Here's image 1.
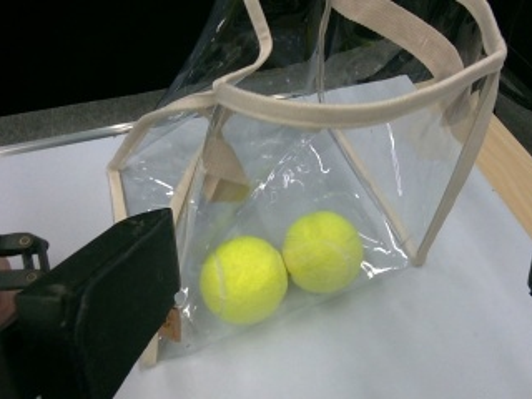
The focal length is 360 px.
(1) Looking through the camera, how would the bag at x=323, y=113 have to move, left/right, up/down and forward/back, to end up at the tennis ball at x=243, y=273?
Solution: Left by 2.2 inches, down by 3.4 inches and forward by 4.4 inches.
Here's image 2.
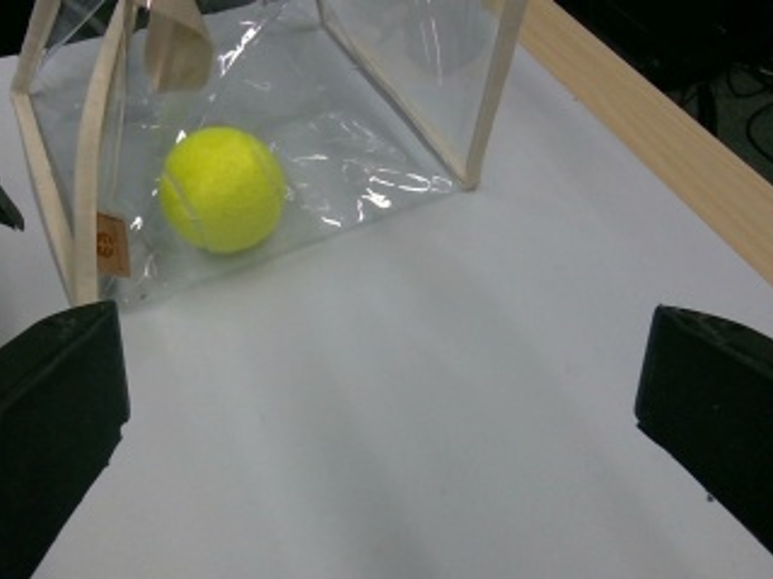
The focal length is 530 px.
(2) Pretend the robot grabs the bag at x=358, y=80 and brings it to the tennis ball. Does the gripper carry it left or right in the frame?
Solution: Left.
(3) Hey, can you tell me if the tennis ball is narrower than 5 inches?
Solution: Yes.
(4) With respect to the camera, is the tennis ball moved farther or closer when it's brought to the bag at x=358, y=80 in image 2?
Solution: Farther.
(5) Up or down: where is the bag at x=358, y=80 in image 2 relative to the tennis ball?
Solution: Up.
